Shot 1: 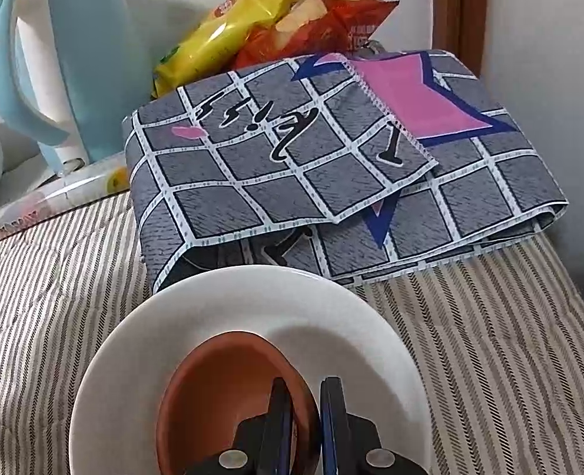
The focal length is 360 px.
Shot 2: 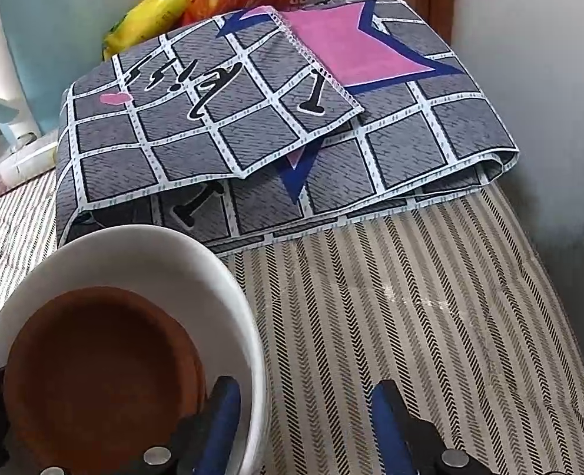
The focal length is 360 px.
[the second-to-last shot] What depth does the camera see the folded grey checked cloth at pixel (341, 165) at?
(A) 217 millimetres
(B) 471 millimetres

A

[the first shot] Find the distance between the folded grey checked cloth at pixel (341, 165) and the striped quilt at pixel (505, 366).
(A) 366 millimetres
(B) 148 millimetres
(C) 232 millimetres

B

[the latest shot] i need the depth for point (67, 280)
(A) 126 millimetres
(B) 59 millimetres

A

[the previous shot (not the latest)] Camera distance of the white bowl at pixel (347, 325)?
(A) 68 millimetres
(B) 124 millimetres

B

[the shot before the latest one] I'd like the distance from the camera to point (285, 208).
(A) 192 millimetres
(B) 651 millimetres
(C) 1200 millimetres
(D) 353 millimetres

A

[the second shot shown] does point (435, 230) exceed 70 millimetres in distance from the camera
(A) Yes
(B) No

A

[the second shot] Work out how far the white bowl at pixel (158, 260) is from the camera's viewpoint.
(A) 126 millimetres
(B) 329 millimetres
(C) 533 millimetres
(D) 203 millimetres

A

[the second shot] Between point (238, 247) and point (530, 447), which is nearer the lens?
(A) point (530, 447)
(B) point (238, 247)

A

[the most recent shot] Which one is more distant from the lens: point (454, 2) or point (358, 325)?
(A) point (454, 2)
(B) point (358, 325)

A

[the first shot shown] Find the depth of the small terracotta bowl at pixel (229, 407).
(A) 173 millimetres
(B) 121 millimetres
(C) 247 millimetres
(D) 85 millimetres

B

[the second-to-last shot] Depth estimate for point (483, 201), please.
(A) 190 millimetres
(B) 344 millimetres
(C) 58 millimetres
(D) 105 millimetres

A

